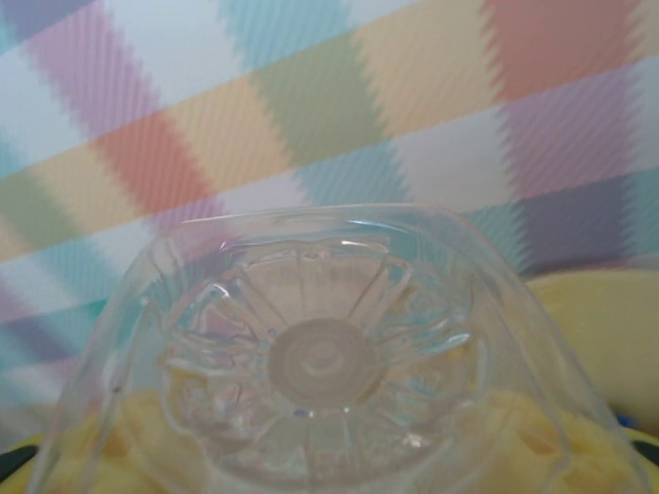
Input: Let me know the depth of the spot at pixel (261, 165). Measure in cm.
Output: Looks like 36.3 centimetres.
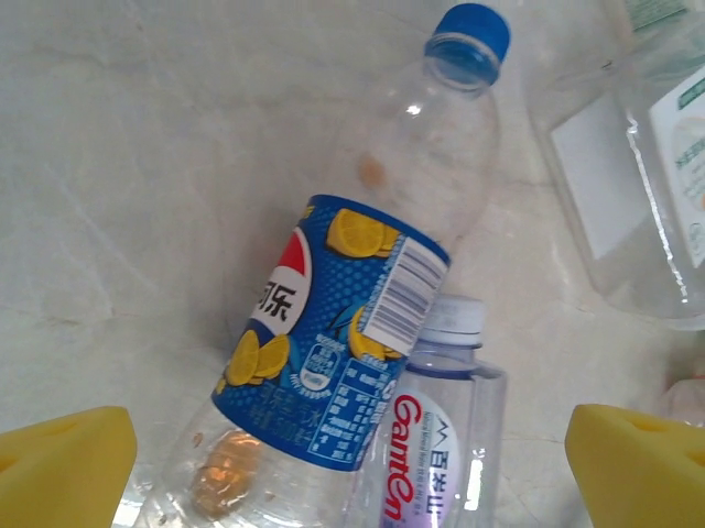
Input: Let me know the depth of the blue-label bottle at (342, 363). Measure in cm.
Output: Looks like 12.8 centimetres.
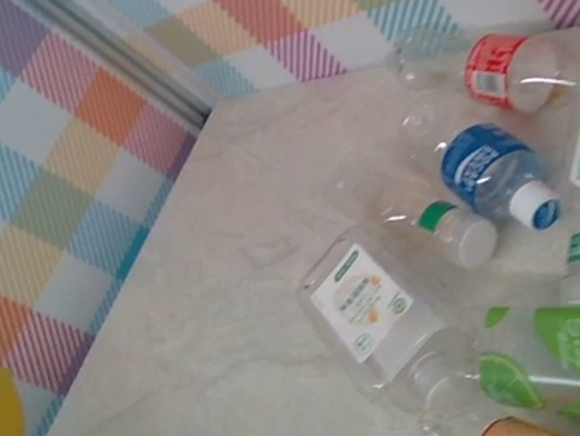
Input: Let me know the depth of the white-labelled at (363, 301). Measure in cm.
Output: Looks like 46.7 centimetres.
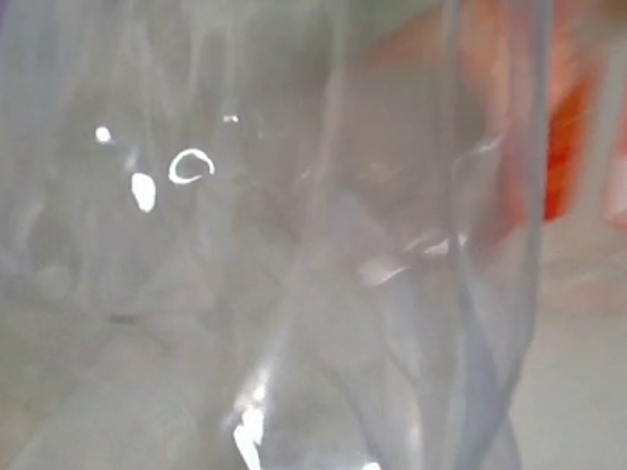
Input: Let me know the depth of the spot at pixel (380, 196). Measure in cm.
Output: Looks like 25.1 centimetres.
